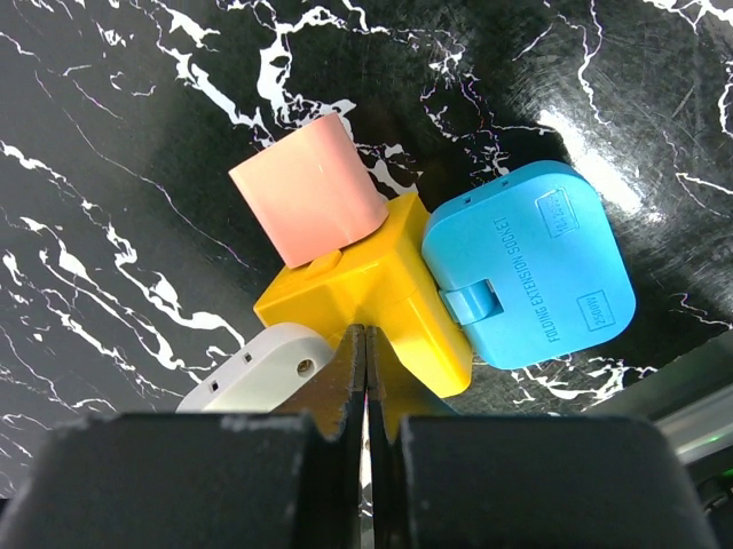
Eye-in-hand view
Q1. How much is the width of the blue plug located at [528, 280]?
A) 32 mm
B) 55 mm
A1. B

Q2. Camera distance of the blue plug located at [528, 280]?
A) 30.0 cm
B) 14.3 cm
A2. B

